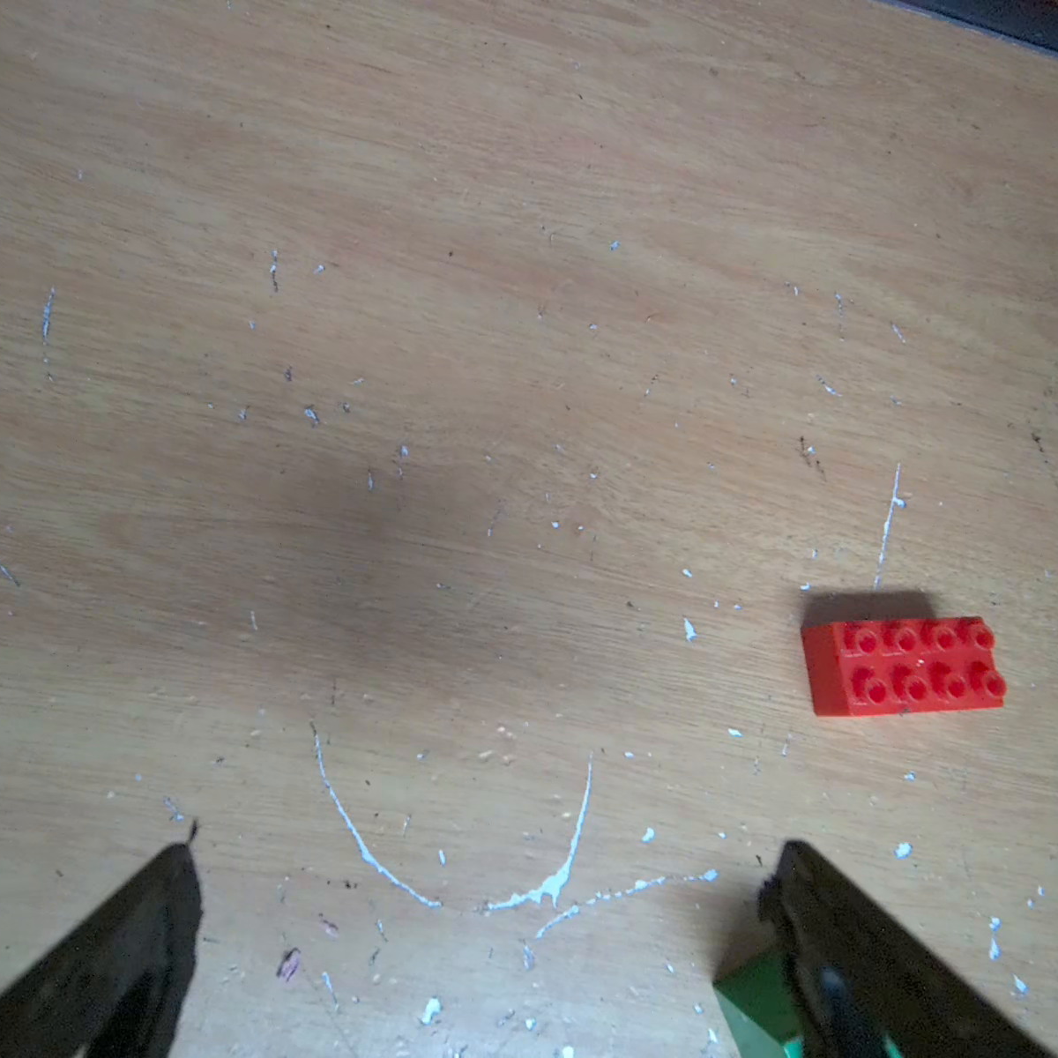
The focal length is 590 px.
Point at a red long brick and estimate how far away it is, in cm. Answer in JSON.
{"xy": [902, 665], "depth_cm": 22.1}
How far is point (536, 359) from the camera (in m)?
0.250
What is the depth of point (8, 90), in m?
0.247
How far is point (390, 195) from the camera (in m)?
0.261
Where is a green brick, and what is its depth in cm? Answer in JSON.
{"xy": [750, 997], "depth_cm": 19.1}
